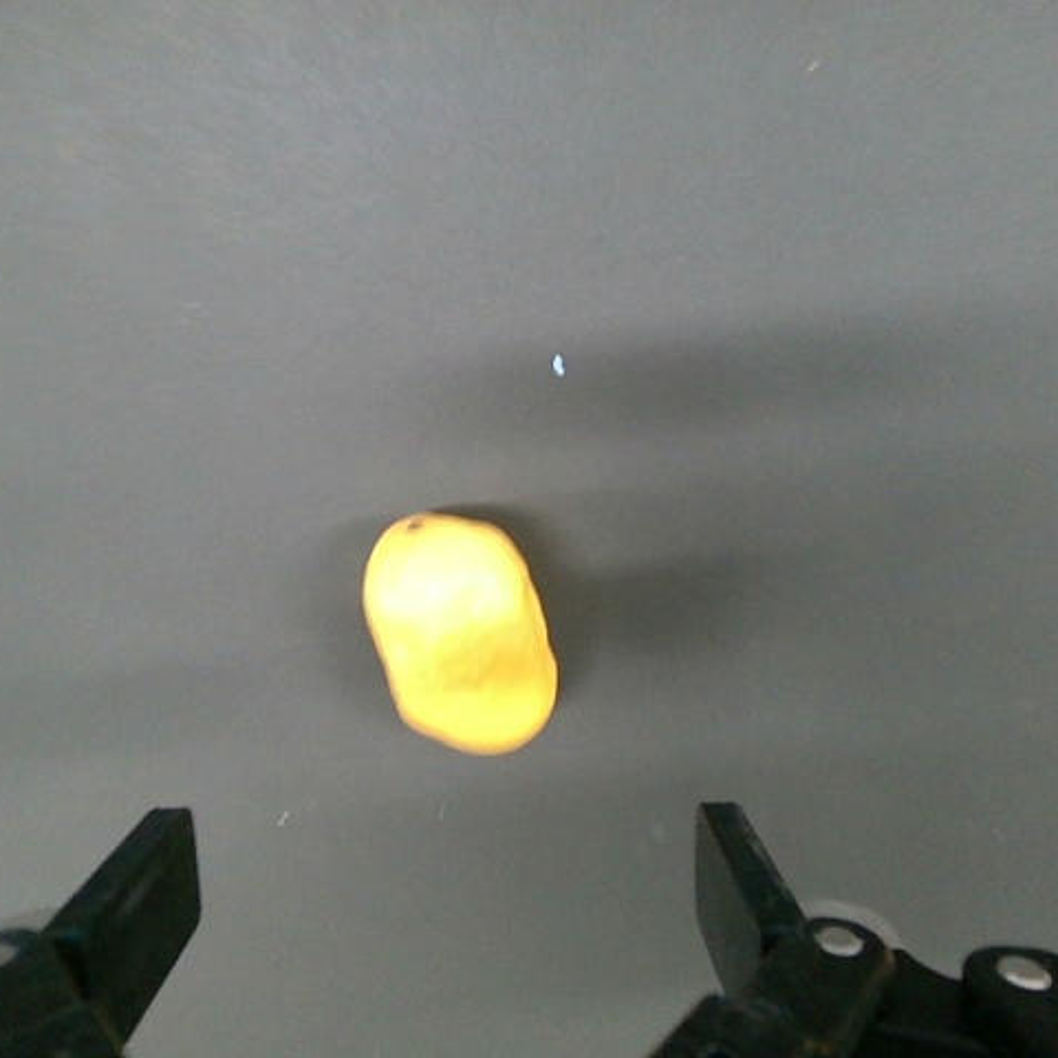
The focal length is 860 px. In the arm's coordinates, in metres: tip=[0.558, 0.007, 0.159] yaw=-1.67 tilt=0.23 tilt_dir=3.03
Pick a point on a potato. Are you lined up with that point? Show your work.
Potato: at (459, 631)
Spot straight below the gripper: (470, 625)
Offset right in the image ≈ -0.004 m
Offset up in the image ≈ -0.001 m
Image right, in the arm's axes = (cos(yaw), sin(yaw)) = (cos(-1.67), sin(-1.67)) = (-0.099, -0.995)
Image up, in the arm's axes = (-sin(yaw), cos(yaw)) = (0.995, -0.099)
Move = offset right × image right + offset up × image up = -0.004 × (-0.099, -0.995) + (-0.001) × (0.995, -0.099) = (-0.001, 0.004) m
Target = tip + move = (0.558, 0.007) + (-0.001, 0.004) = (0.557, 0.011) m
Distance to move = √((-0.001)² + 0.004²) = 0.004 m
Lined up (within 0.02 m)? 0.004 < 0.02, so yes
